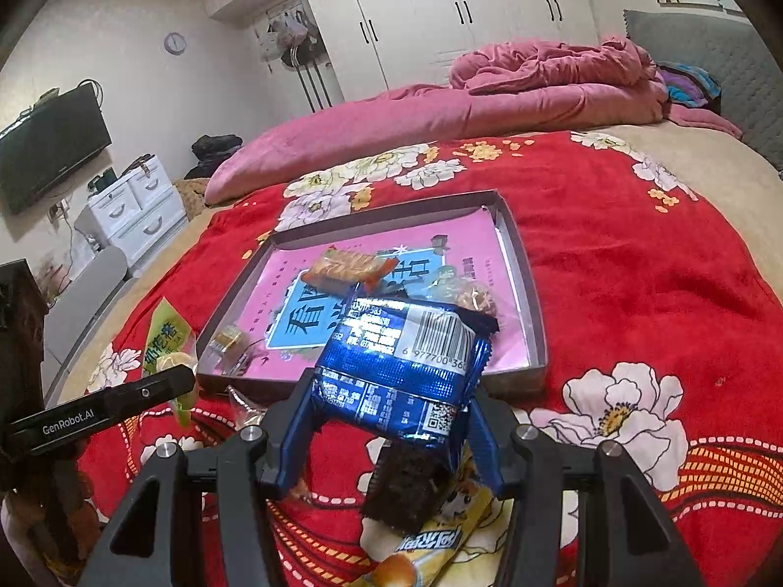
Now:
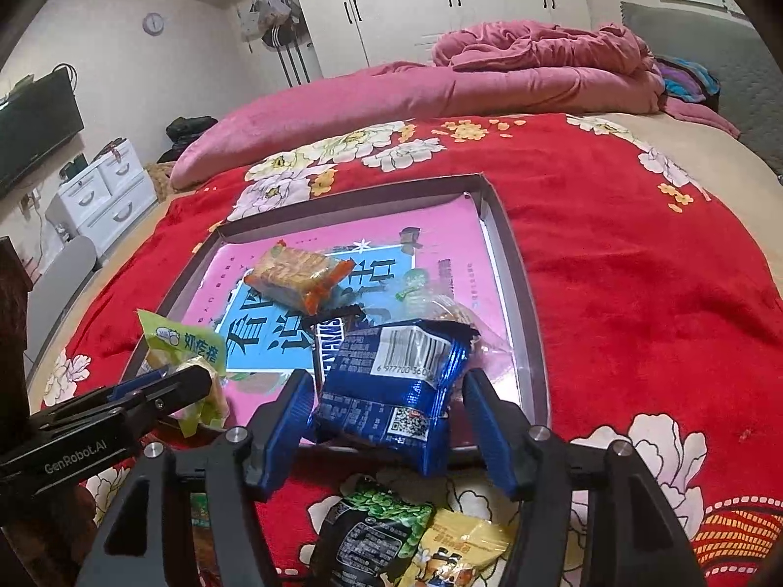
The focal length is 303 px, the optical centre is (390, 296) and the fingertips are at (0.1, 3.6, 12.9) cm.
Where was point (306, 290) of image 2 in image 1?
[361, 280]
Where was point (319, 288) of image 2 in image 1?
[371, 279]
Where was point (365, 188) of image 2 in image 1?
[399, 204]
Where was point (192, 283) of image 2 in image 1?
[249, 282]
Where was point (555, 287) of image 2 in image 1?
[552, 275]
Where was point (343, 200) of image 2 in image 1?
[381, 214]
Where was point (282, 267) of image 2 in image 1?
[337, 265]
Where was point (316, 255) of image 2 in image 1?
[366, 255]
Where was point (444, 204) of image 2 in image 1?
[466, 215]
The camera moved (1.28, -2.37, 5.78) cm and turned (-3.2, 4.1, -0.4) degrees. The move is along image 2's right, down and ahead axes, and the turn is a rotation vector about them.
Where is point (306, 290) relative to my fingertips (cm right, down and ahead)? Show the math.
In image 1: (361, 280)
Lens distortion: small
Without the rotation = (361, 280) rotated by (3.2, -4.1, 0.4) degrees = (339, 262)
Shift in x = 339 - 306 = 33 px
Pixels from centre = 339 - 390 = -51 px
Depth = (focal length · move right - pixels from centre · move ahead) / shift = (303 · 1.28 - (-51) · 5.78) / 33 = (387.84 - (-294.78)) / 33 = 682.62 / 33 = 20.7 cm
Right of the camera ≈ -5.9 cm
Down from the camera ≈ -0.4 cm
Offset = (right, down, depth) - fingertips = (-5.9, -0.4, 20.7) - (0.1, 3.6, 12.9) = (-6.0, -4.0, 7.8) cm
Would closing now pinch that exact spot? no
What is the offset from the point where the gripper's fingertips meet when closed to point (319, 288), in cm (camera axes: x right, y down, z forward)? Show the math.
In image 1: (371, 279)
Lens distortion: small
Without the rotation = (371, 279) rotated by (3.2, -4.1, 0.4) degrees = (349, 262)
Shift in x = 349 - 319 = 30 px
Pixels from centre = 349 - 390 = -41 px
Depth = (focal length · move right - pixels from centre · move ahead) / shift = (303 · 1.28 - (-41) · 5.78) / 30 = (387.84 - (-236.98)) / 30 = 624.82 / 30 = 20.8 cm
Right of the camera = (x - centre x) · depth / focal length = (319 - 390) · 20.8 / 303 = -4.9 cm
Down from the camera = (y - centre y) · depth / focal length = (288 - 296) · 20.8 / 303 = -0.5 cm
Offset = (right, down, depth) - fingertips = (-4.9, -0.5, 20.8) - (0.1, 3.6, 12.9) = (-5.0, -4.1, 7.9) cm
Would closing now pinch that exact spot? no
